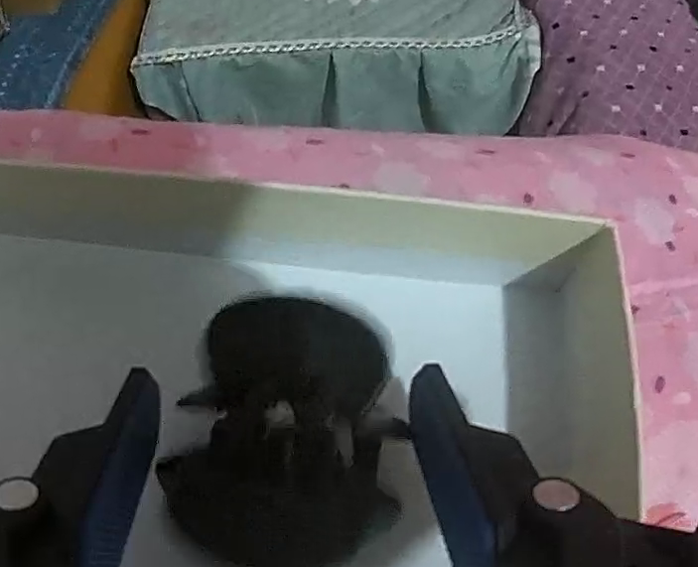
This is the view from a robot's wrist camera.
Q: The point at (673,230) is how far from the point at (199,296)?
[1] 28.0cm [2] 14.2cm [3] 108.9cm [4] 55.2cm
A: 2
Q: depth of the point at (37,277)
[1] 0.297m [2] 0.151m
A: 2
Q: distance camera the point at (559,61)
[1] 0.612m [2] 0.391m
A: 1
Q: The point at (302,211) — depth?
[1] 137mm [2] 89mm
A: 1
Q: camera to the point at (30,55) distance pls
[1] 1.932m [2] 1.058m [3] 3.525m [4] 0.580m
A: 4
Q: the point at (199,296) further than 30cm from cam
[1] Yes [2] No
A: 2
